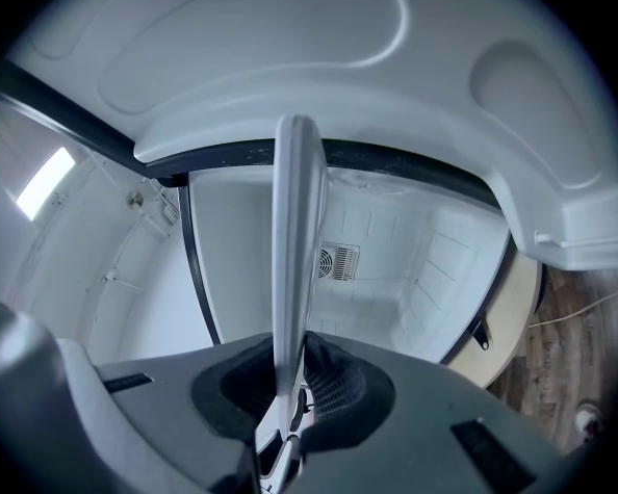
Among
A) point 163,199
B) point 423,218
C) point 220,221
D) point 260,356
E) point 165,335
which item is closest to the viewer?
point 260,356

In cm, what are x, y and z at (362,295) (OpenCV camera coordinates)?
(14.9, 13.4, 41.2)

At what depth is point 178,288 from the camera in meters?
1.212

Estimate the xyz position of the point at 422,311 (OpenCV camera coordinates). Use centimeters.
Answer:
(25.6, 14.1, 29.4)

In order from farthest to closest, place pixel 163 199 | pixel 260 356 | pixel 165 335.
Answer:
pixel 163 199
pixel 165 335
pixel 260 356

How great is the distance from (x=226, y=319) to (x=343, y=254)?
0.293 m

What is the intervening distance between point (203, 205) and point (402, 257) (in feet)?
1.383

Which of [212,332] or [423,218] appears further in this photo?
[423,218]

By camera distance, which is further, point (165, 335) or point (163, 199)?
point (163, 199)

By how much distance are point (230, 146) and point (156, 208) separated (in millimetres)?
2219

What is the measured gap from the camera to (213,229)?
196mm

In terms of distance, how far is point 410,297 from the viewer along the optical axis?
356 millimetres

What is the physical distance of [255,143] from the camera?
0.252 feet

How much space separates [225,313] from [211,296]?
0.179 ft

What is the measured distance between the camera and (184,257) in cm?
139.7

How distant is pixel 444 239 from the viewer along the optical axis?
25.9 cm

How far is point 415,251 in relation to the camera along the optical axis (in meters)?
0.351

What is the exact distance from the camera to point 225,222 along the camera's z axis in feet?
0.715

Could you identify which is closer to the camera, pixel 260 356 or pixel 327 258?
pixel 260 356

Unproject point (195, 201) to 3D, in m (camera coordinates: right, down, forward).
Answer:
(-0.135, -0.056, 0.159)

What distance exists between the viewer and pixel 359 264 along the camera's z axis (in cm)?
38.6

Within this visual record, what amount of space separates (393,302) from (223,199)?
47.4 cm

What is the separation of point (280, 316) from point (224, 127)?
0.096 meters
